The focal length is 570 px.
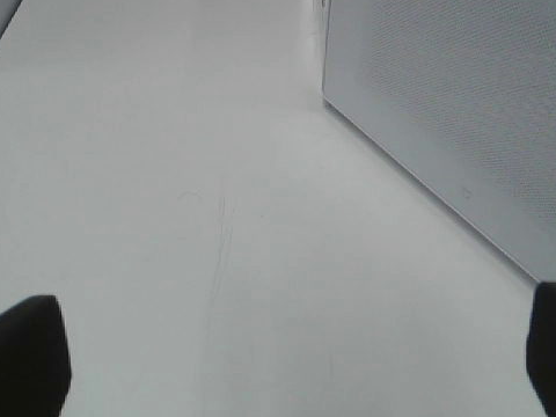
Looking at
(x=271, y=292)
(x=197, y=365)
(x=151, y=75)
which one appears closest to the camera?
(x=197, y=365)

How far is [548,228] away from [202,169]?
0.28 metres

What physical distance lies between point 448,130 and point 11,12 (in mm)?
511

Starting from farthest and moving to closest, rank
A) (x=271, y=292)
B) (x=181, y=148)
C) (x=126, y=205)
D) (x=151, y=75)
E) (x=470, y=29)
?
1. (x=151, y=75)
2. (x=181, y=148)
3. (x=126, y=205)
4. (x=271, y=292)
5. (x=470, y=29)

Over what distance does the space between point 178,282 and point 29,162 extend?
186 millimetres

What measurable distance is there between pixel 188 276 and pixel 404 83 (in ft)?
0.72

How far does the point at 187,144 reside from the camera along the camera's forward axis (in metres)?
0.52

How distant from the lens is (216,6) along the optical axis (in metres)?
0.66

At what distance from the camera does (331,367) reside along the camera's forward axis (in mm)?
381

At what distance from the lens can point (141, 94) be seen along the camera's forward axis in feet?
1.84

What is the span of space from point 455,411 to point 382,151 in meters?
0.23

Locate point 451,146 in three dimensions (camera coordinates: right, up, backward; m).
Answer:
(0.129, 0.046, -0.420)

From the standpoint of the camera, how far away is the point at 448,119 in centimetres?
40.9

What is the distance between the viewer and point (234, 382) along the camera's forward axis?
14.80 inches

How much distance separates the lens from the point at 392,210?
464 millimetres

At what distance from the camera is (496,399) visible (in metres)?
0.36

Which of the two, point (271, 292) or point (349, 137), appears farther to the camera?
point (349, 137)

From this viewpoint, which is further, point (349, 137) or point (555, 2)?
point (349, 137)

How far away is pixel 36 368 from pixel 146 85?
49.2 cm

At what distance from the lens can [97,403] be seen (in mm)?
370

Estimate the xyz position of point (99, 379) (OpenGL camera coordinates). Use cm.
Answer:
(-11.4, -10.9, -37.9)

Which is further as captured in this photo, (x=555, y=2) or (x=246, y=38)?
(x=246, y=38)

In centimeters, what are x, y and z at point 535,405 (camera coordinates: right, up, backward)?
(16.3, -12.5, -36.2)
